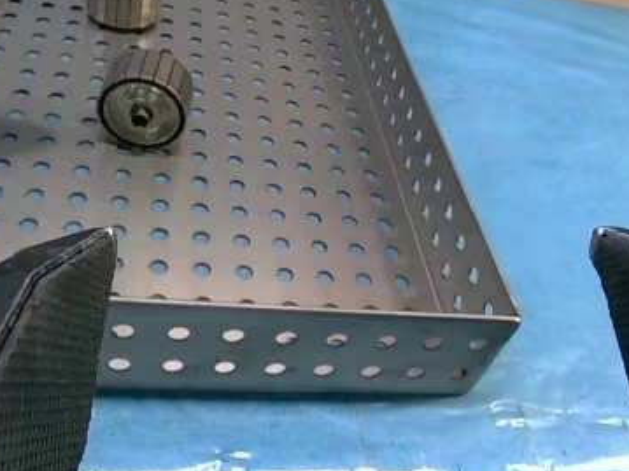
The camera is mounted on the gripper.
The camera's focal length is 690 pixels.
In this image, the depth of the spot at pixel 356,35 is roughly 36.2 cm.
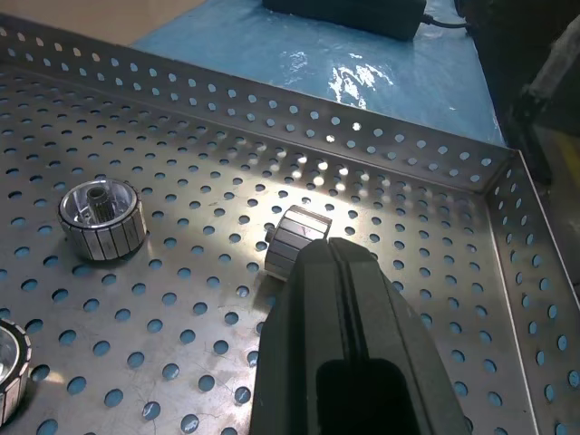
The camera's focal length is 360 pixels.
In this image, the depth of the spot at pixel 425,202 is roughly 24.0 cm.
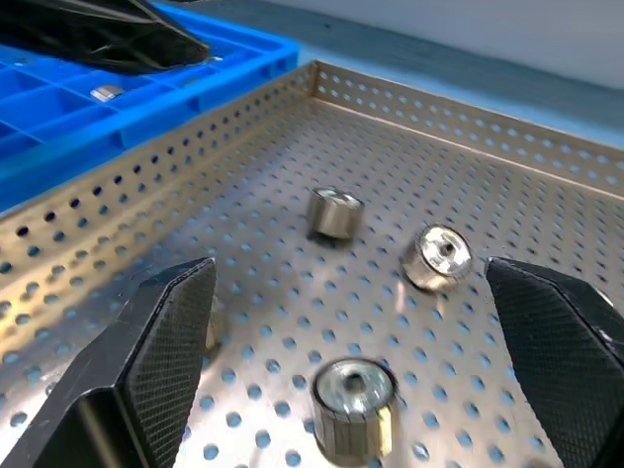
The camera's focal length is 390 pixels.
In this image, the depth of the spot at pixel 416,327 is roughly 21.8 cm.
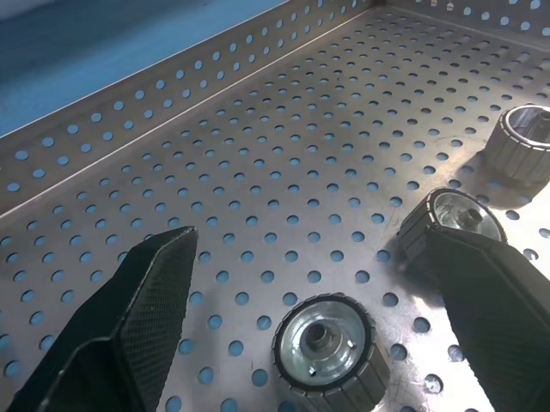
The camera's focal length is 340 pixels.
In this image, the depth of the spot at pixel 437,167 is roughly 19.1 cm.
